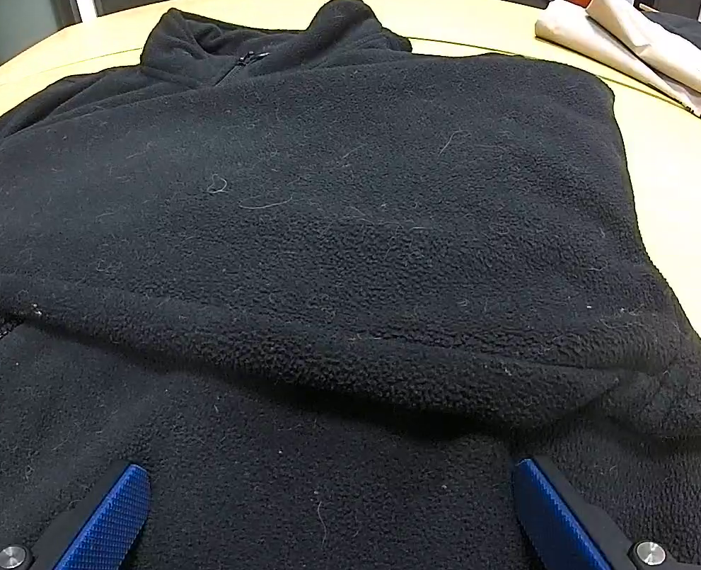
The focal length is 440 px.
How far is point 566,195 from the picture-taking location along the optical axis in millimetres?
146

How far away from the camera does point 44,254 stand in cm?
15.3

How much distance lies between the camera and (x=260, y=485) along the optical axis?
0.100 m

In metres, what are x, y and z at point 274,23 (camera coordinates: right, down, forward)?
(-0.082, -0.308, 0.440)

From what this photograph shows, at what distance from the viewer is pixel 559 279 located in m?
0.122

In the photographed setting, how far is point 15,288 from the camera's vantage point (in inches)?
5.39

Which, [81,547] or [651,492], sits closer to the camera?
[81,547]

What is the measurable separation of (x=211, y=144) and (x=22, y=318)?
11.8 cm

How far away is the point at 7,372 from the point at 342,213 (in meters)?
0.133

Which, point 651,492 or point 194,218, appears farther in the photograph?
point 194,218

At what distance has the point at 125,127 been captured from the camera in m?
0.224

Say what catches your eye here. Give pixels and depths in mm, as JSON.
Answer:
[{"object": "black fleece jacket", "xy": [281, 209], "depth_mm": 155}]

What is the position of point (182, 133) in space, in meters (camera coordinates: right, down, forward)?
(-0.086, -0.082, 0.209)

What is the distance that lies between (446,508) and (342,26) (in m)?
0.327

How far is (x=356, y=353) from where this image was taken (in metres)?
0.110

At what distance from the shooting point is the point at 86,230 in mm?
161

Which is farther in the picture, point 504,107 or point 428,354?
point 504,107

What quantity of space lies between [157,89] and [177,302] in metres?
0.217
